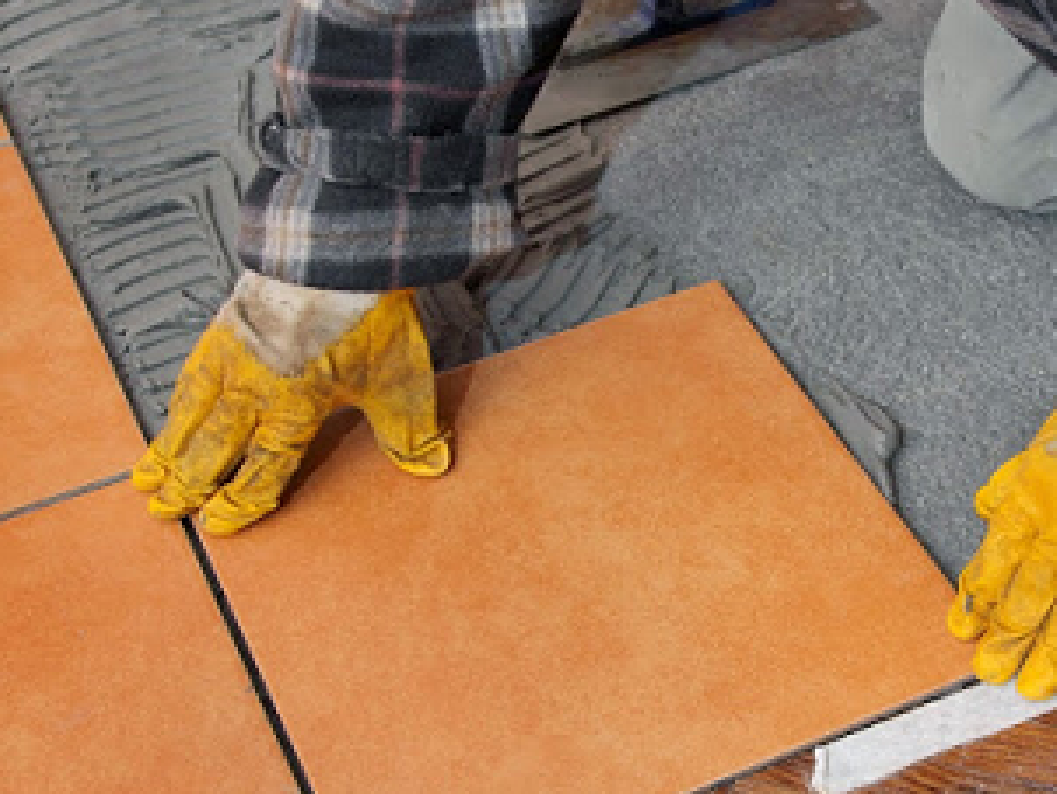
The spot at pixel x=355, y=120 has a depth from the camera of 1.30 meters.
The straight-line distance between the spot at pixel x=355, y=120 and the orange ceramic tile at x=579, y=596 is 0.34 meters.
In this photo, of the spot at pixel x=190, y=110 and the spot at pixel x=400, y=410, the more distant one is the spot at pixel x=190, y=110.
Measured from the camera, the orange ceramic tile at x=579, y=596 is 1.42 meters away.
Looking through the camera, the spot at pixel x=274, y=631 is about 1.39 meters away.
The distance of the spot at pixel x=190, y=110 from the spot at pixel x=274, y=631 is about 0.55 meters.
